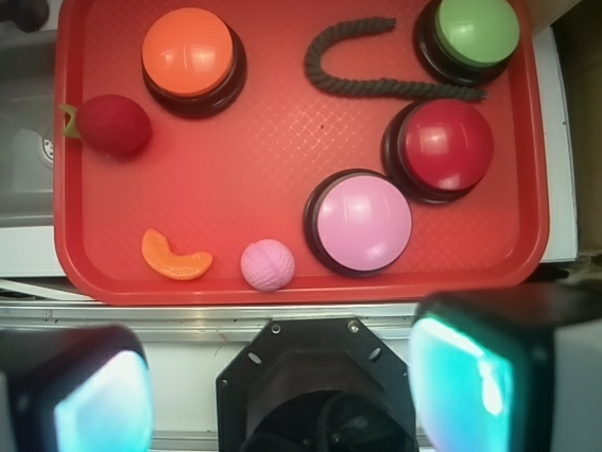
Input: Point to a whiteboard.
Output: Not in this picture
Input: how far is it the surface at (520,42) to the surface at (251,57)
(Unit: metres) Roughly is fine.
Output: 0.24
Input: If you measured straight from the red button near (446,144) to the surface at (346,193) with a ruler, what would you get? (Unit: metres) Roughly is fine.
Output: 0.09
